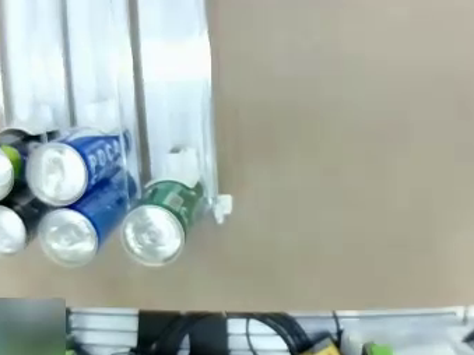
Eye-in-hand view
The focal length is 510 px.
Q: Let me know whether the green can seen at (157,225) exceeds 30mm in width.
A: Yes.
